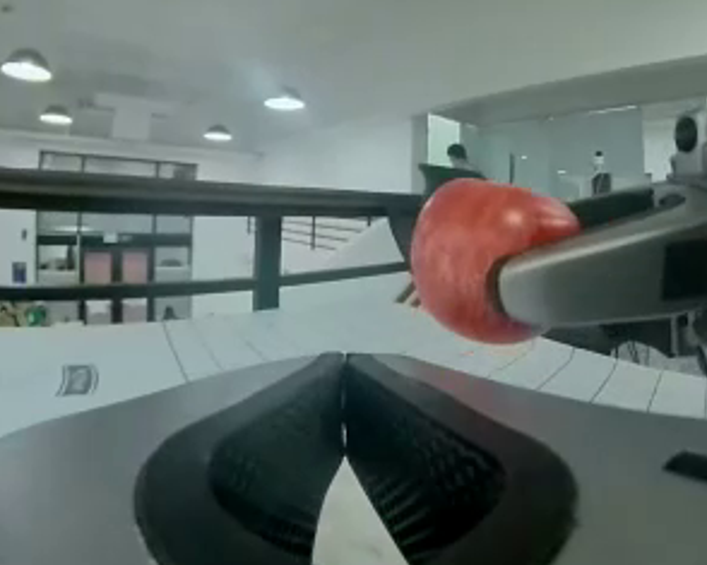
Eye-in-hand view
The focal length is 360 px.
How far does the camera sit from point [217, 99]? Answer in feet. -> About 18.1 feet.
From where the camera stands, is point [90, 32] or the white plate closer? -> White plate not visible.
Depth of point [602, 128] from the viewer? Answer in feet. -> About 12.9 feet.
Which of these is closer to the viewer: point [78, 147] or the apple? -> The apple.
